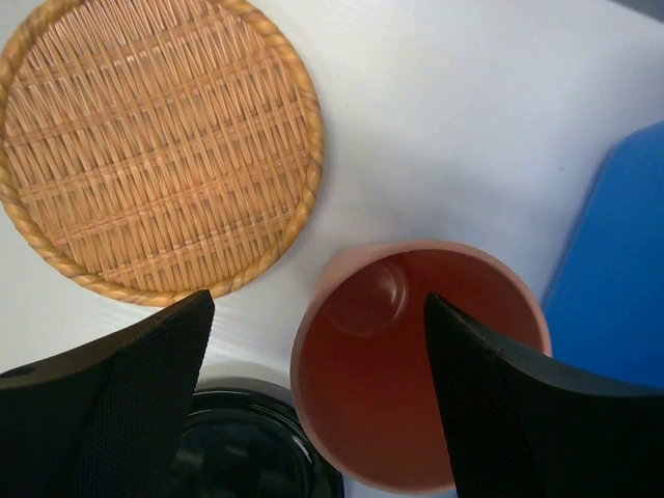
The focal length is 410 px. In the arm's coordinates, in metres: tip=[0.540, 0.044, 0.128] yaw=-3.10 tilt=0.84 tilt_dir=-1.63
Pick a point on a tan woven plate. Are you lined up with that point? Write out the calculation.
Tan woven plate: pixel (162, 123)
Going straight down, the gripper lands at: (315, 298)
Offset right in the picture ≈ -0.080 m
Offset up in the picture ≈ 0.083 m
Picture right, in the arm's axes = (cos(yaw), sin(yaw)) = (cos(-3.10), sin(-3.10)) = (-0.999, -0.042)
Picture up, in the arm's axes = (-sin(yaw), cos(yaw)) = (0.042, -0.999)
Move = offset right * picture right + offset up * picture up = -0.080 * (-0.999, -0.042) + 0.083 * (0.042, -0.999) = (0.083, -0.080) m
Goal = tip + move = (0.540, 0.044) + (0.083, -0.080) = (0.623, -0.036) m
Length of the move = sqrt(0.083^2 + (-0.080)^2) = 0.115 m
Lined up (within 0.02 m)? 0.115 >= 0.02, so no
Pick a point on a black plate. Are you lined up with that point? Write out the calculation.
Black plate: pixel (245, 446)
Going straight down, the gripper lands at: (315, 298)
Offset right in the picture ≈ -0.038 m
Offset up in the picture ≈ -0.110 m
Picture right, in the arm's axes = (cos(yaw), sin(yaw)) = (cos(-3.10), sin(-3.10)) = (-0.999, -0.042)
Picture up, in the arm's axes = (-sin(yaw), cos(yaw)) = (0.042, -0.999)
Move = offset right * picture right + offset up * picture up = -0.038 * (-0.999, -0.042) + (-0.110) * (0.042, -0.999) = (0.033, 0.111) m
Goal = tip + move = (0.540, 0.044) + (0.033, 0.111) = (0.573, 0.155) m
Length of the move = sqrt(0.033^2 + 0.111^2) = 0.116 m
Lined up (within 0.02 m)? 0.116 >= 0.02, so no
